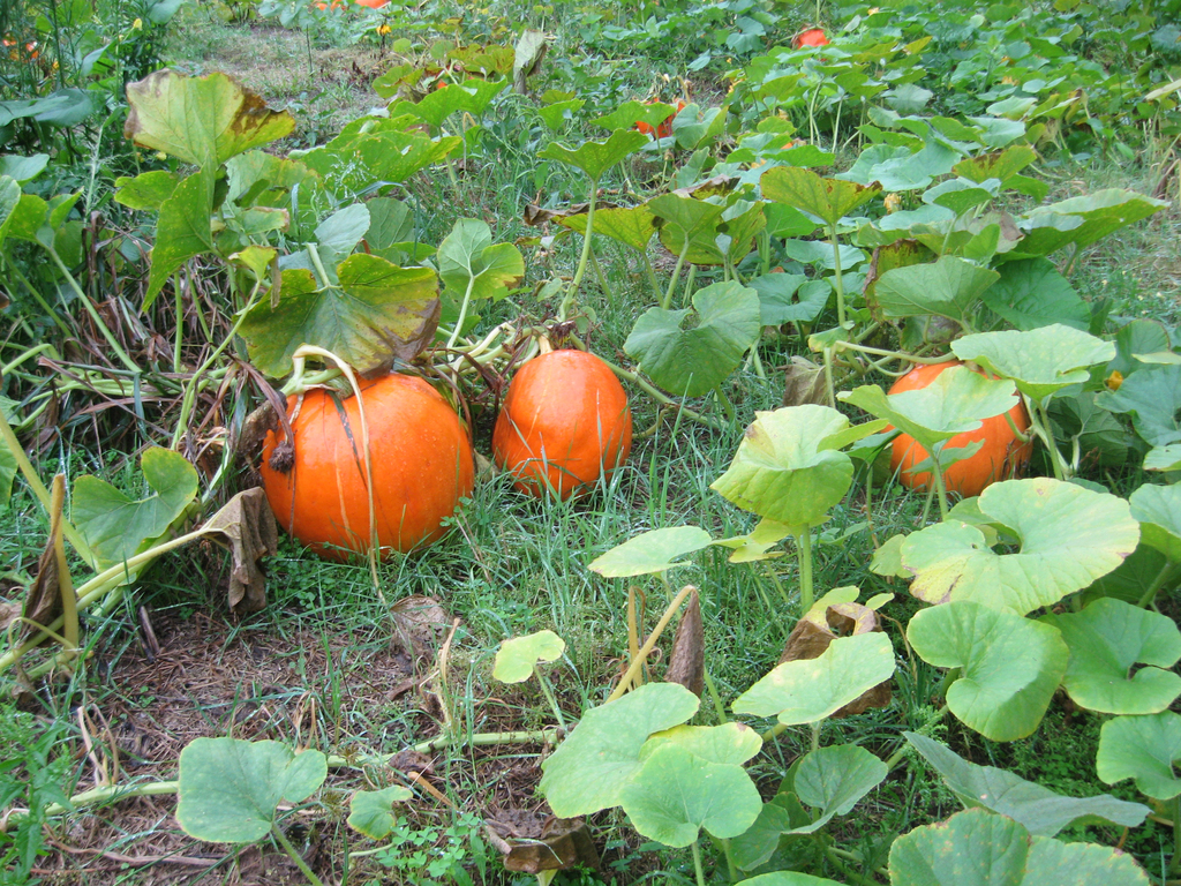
<question>Determine the additional camera distance of the large orange pumpkin at x=397, y=462 over the large round leaf at x=1043, y=555. Tell me briefly.</question>
<answer>Estimated 1.3 feet.</answer>
<question>Distance from camera to point x=6, y=207: does it exceed 10 feet? True or false?</question>
<answer>False.</answer>
<question>Tell me the distance from the viewpoint to the wilted brown leaf at x=247, y=546. Tell me briefly.</question>
<answer>5.2 feet, roughly.</answer>
